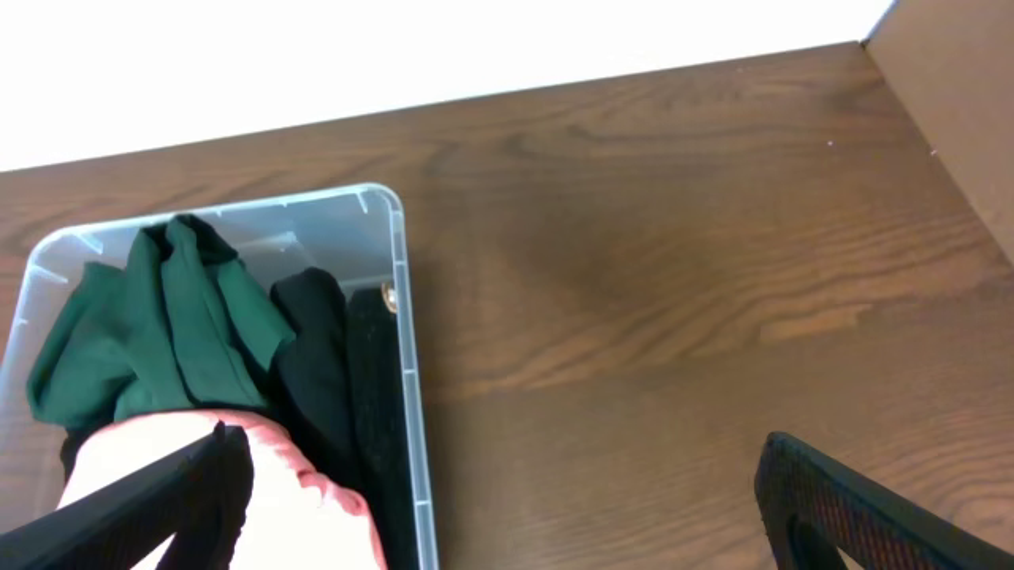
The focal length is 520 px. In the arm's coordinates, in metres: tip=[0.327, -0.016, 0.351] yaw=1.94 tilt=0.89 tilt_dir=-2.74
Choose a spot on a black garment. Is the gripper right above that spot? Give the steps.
Black garment: at (308, 371)
Spot straight below the gripper: (522, 524)
Error right in the image ≈ -0.140 m
Error up in the image ≈ 0.087 m
Image right, in the arm's axes = (cos(yaw), sin(yaw)) = (cos(1.94), sin(1.94)) = (-0.361, 0.933)
Image up, in the arm's axes = (-sin(yaw), cos(yaw)) = (-0.933, -0.361)
Move = error right · image right + error up · image up = -0.140 · (-0.361, 0.933) + 0.087 · (-0.933, -0.361) = (-0.031, -0.162) m
Target = tip + move = (0.327, -0.016) + (-0.031, -0.162) = (0.296, -0.178) m
Length of the move = √((-0.031)² + (-0.162)²) = 0.165 m
Lined up (within 0.02 m)? 0.165 ≥ 0.02, so no
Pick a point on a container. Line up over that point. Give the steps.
Container: at (333, 230)
Spot straight below the gripper: (522, 524)
Error right in the image ≈ -0.153 m
Error up in the image ≈ 0.215 m
Image right, in the arm's axes = (cos(yaw), sin(yaw)) = (cos(1.94), sin(1.94)) = (-0.361, 0.933)
Image up, in the arm's axes = (-sin(yaw), cos(yaw)) = (-0.933, -0.361)
Move = error right · image right + error up · image up = -0.153 · (-0.361, 0.933) + 0.215 · (-0.933, -0.361) = (-0.145, -0.220) m
Target = tip + move = (0.327, -0.016) + (-0.145, -0.220) = (0.182, -0.236) m
Length of the move = √((-0.145)² + (-0.220)²) = 0.263 m
Lined up already (within 0.02 m)? 0.263 ≥ 0.02, so no
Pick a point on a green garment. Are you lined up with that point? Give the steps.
Green garment: at (170, 331)
Spot straight below the gripper: (522, 524)
Error right in the image ≈ -0.218 m
Error up in the image ≈ 0.102 m
Image right, in the arm's axes = (cos(yaw), sin(yaw)) = (cos(1.94), sin(1.94)) = (-0.361, 0.933)
Image up, in the arm's axes = (-sin(yaw), cos(yaw)) = (-0.933, -0.361)
Move = error right · image right + error up · image up = -0.218 · (-0.361, 0.933) + 0.102 · (-0.933, -0.361) = (-0.016, -0.240) m
Target = tip + move = (0.327, -0.016) + (-0.016, -0.240) = (0.311, -0.256) m
Length of the move = √((-0.016)² + (-0.240)²) = 0.241 m
Lined up (within 0.02 m)? 0.241 ≥ 0.02, so no
